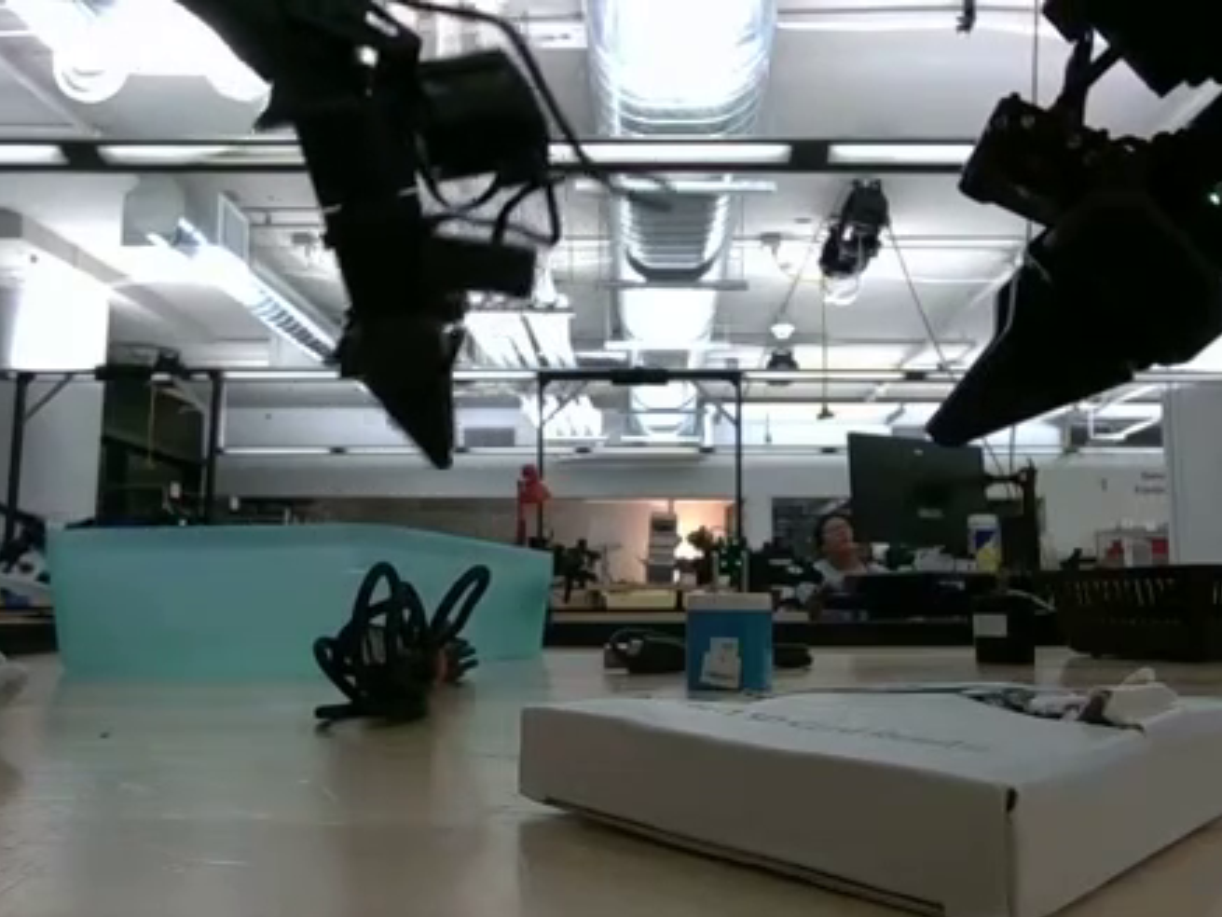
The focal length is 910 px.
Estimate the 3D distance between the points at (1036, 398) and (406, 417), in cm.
34.1
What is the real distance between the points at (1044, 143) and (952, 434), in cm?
11.4
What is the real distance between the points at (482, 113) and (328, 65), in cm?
8.5
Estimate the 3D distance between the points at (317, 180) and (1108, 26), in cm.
38.7
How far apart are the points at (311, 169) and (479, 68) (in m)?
0.113
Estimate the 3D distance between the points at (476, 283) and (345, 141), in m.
0.098
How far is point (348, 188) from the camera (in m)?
0.490
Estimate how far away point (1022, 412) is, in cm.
36.3
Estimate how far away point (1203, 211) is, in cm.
34.0
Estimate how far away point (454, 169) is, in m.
0.521
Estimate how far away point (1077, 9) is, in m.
0.363
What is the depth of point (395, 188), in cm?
49.9
